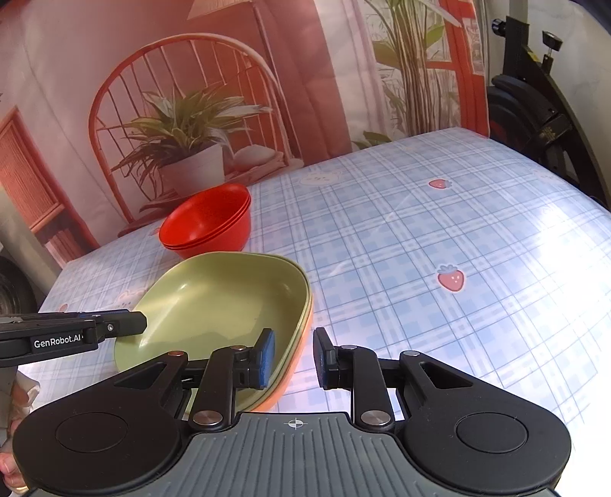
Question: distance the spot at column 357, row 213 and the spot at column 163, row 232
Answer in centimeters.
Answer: 23.3

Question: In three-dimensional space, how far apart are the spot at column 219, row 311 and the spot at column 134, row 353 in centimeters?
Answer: 7.3

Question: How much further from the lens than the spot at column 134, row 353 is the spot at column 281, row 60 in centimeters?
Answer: 25.5

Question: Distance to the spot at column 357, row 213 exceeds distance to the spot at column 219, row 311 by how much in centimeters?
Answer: 12.1

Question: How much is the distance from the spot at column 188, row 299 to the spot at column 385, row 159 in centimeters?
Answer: 35.3

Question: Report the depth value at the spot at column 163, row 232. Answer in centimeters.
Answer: 31.9

